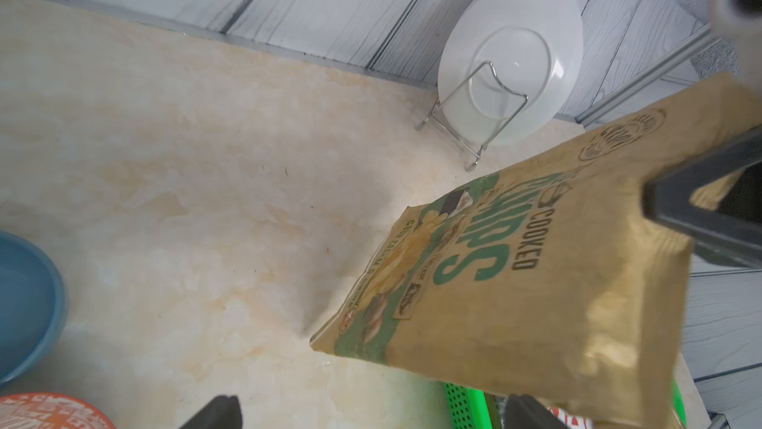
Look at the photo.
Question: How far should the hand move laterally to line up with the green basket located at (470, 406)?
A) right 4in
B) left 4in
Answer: A

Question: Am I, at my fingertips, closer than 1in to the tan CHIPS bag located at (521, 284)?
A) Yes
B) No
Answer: B

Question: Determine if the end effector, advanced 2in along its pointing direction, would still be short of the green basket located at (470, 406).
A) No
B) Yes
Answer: B

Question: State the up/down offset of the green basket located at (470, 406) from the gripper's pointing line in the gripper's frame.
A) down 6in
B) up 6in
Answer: A

